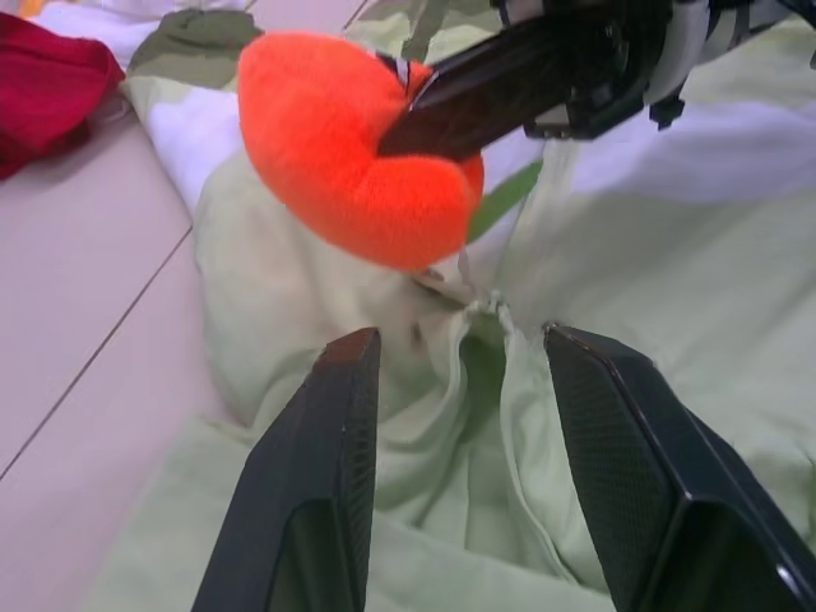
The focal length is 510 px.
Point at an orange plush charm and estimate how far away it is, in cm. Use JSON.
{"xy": [319, 98], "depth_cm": 14.4}
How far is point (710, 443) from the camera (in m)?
0.064
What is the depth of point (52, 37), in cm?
39.0
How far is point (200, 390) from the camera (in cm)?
21.9
